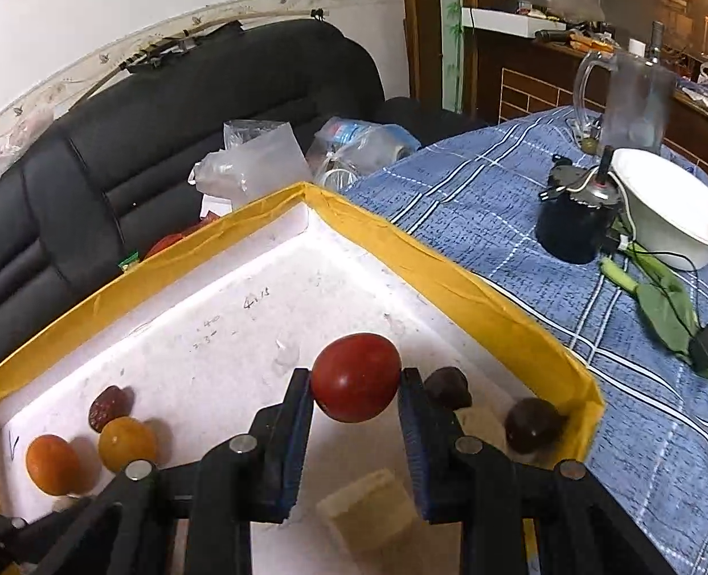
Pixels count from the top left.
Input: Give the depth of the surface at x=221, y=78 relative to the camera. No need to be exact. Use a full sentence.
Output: The distance from the camera to the surface at x=221, y=78 is 0.73 m.
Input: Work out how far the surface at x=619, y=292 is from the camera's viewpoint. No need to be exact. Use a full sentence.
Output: Seen from the camera, the surface at x=619, y=292 lies at a depth of 0.20 m.
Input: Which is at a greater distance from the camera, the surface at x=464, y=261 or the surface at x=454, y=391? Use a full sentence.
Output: Between the surface at x=464, y=261 and the surface at x=454, y=391, the more distant from the lens is the surface at x=464, y=261.
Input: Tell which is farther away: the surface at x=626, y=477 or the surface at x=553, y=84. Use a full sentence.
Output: Checking the surface at x=626, y=477 against the surface at x=553, y=84, the farther from the camera turns out to be the surface at x=553, y=84.
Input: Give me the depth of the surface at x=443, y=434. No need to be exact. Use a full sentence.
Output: From the lens, the surface at x=443, y=434 is about 0.08 m away.
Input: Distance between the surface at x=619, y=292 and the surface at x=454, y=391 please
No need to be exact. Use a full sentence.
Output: The surface at x=454, y=391 lies at a distance from the surface at x=619, y=292 of about 0.16 m.
